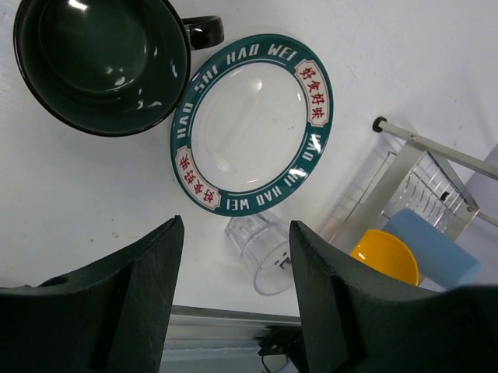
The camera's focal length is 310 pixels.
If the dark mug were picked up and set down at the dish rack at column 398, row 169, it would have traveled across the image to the right.
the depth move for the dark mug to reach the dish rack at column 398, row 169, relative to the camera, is farther
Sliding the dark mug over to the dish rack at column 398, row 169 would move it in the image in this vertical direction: down.
